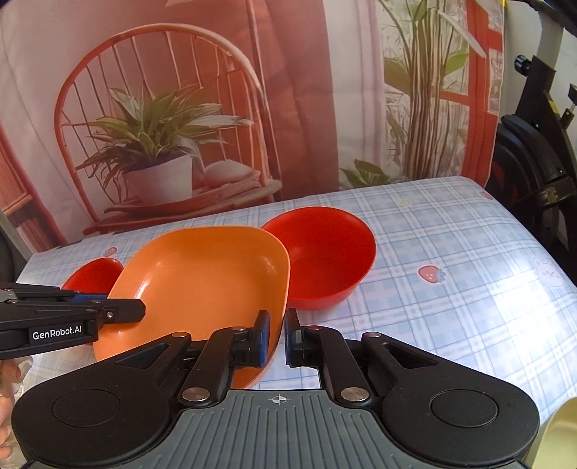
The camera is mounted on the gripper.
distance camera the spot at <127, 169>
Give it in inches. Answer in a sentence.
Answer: The camera is separated from the spot at <127, 169> by 17.3 in.
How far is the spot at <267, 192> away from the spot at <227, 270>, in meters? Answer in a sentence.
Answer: The straight-line distance between the spot at <267, 192> and the spot at <227, 270> is 0.356 m.
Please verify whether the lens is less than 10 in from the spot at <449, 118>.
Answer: no
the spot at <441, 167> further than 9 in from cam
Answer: yes
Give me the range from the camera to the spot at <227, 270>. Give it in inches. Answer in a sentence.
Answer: In this image, the depth of the spot at <227, 270> is roughly 7.6 in.
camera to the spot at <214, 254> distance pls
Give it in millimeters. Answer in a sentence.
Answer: The spot at <214, 254> is at a depth of 202 mm.
